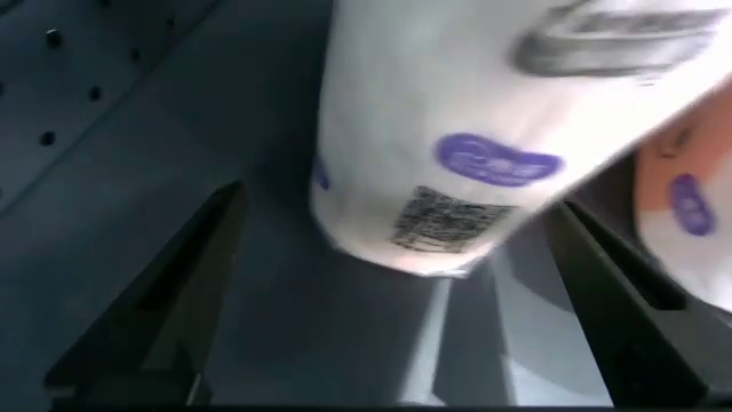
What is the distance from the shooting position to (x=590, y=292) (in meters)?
0.10

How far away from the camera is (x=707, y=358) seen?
0.07m

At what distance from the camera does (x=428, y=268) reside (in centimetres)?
13.0

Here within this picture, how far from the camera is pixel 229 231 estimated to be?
109 mm

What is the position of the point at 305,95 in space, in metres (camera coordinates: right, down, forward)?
(-0.028, -0.056, 0.180)

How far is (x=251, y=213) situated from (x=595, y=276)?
11.7 centimetres

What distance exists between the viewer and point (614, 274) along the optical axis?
8.7 cm

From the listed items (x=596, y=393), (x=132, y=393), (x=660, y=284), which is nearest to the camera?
(x=132, y=393)

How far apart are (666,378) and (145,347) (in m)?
0.10

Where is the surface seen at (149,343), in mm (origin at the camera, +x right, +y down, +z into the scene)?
(-39, 24, 69)

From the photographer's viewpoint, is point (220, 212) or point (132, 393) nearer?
point (132, 393)

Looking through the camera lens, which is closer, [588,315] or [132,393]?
[132,393]

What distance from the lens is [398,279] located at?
140mm

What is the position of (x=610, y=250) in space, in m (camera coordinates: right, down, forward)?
(0.062, 0.010, 0.095)

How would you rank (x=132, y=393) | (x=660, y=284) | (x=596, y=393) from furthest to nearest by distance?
(x=596, y=393) > (x=660, y=284) > (x=132, y=393)

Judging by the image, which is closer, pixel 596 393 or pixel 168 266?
pixel 168 266

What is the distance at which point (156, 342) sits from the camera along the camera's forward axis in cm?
7.0

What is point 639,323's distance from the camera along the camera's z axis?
7.9 centimetres

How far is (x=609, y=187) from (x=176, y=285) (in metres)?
0.17

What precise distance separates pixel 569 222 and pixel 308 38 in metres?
0.16

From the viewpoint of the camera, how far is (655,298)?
8.4 centimetres
